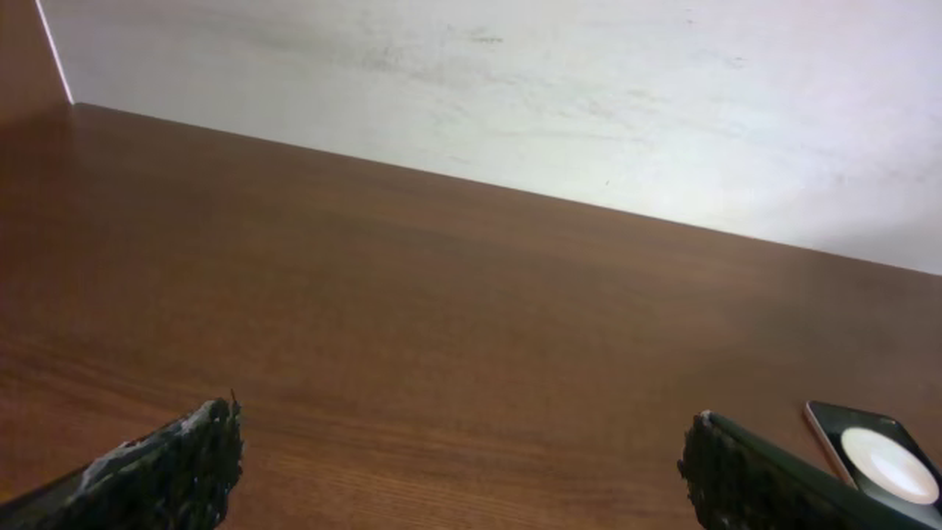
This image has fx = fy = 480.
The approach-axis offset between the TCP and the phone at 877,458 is 17 centimeters.
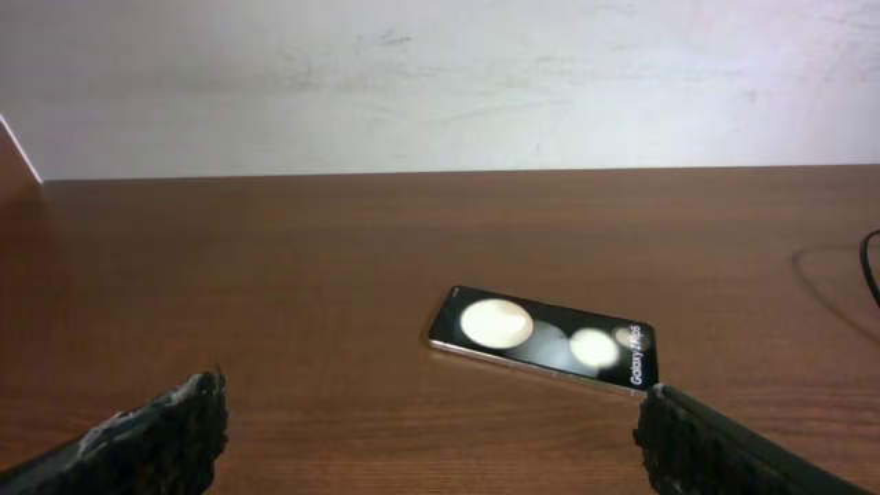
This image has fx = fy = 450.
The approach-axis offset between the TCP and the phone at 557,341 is 20 centimeters.
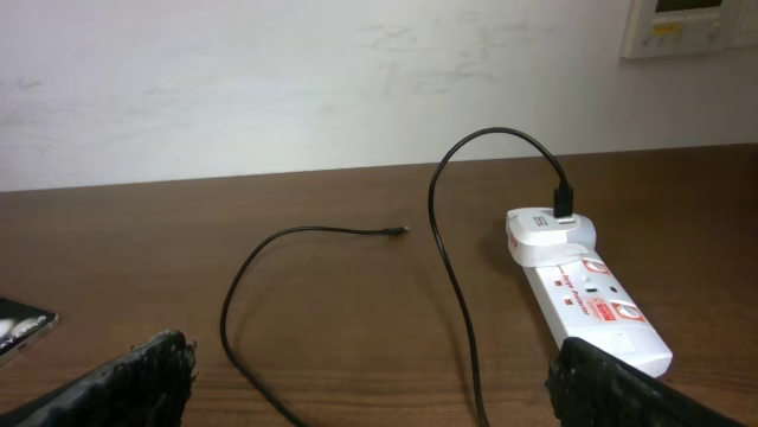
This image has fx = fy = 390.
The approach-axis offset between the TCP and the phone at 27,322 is 21 centimeters.
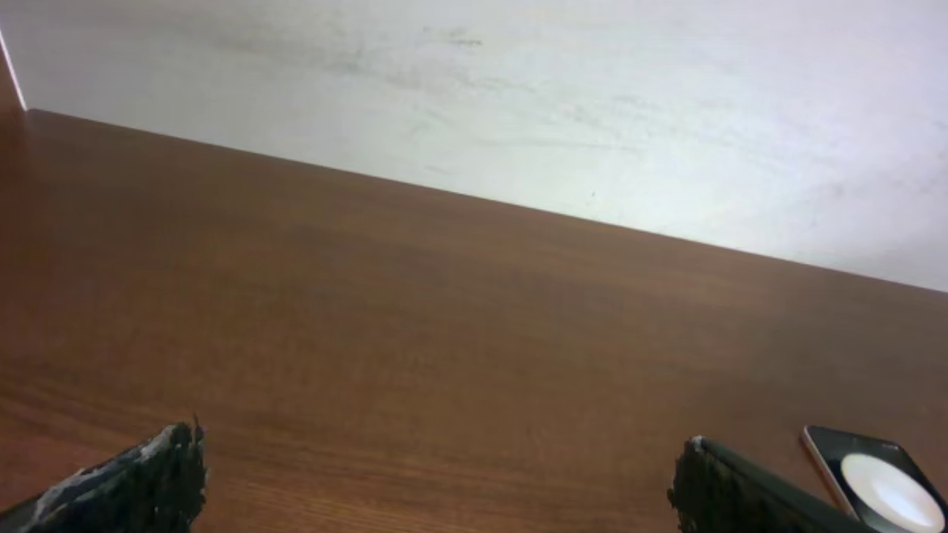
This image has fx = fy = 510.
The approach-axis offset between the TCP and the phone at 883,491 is 16 centimeters.
